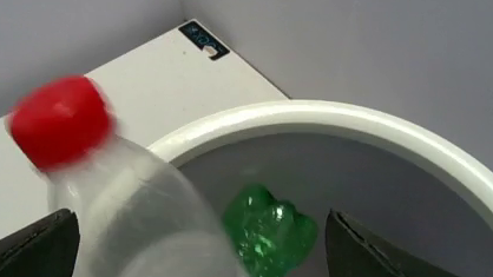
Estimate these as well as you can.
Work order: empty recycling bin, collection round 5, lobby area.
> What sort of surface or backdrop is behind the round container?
There is a plain grey surface behind it, with a white panel or box on the left.
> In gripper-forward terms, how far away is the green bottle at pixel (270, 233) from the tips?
8.0 centimetres or so.
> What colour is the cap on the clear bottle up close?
The cap is bright red.
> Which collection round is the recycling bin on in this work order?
Round 5
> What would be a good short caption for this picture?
Bottle held above a round bin
